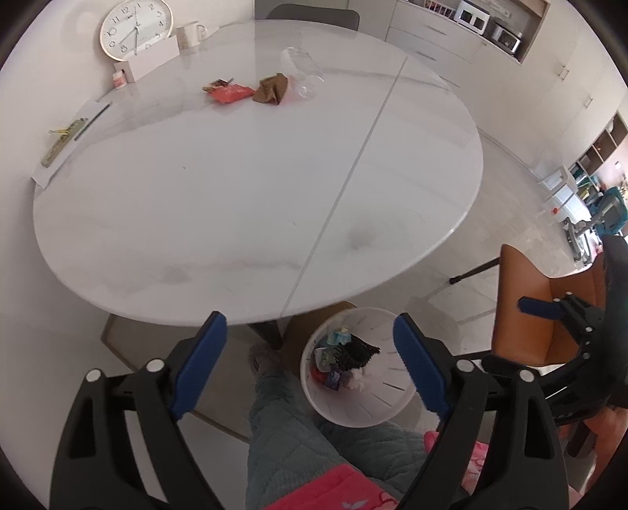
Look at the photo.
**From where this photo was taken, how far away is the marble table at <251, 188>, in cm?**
29.2 centimetres.

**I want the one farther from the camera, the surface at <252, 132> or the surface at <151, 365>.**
The surface at <252, 132>.

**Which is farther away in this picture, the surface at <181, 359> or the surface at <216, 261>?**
The surface at <216, 261>.

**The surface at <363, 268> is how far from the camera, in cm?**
26.4 centimetres.

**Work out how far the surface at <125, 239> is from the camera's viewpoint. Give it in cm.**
24.7 centimetres.

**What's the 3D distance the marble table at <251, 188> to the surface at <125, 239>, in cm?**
18.5 centimetres.

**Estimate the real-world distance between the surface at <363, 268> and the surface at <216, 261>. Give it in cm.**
16.2 centimetres.

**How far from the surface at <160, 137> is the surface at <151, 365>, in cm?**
40.7 centimetres.

